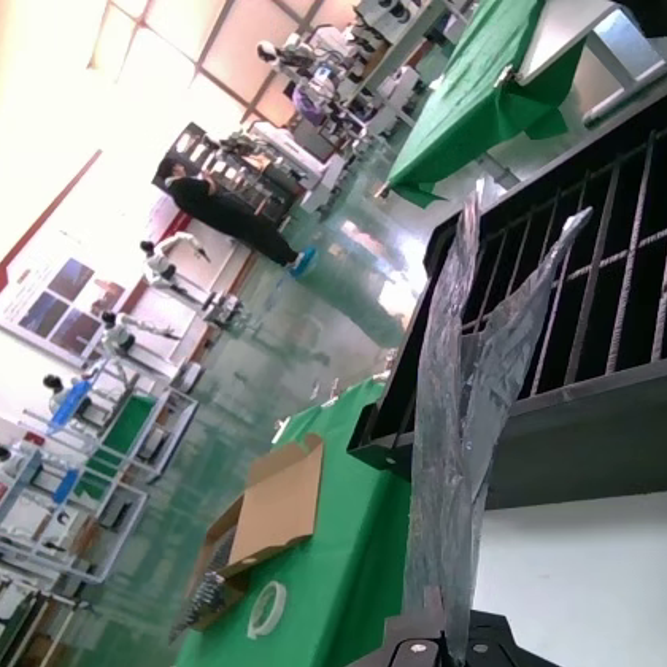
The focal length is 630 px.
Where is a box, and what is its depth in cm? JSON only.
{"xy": [272, 516], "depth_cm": 114.4}
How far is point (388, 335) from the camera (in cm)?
346.5
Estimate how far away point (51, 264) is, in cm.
712.4
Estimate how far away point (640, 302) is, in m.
0.470
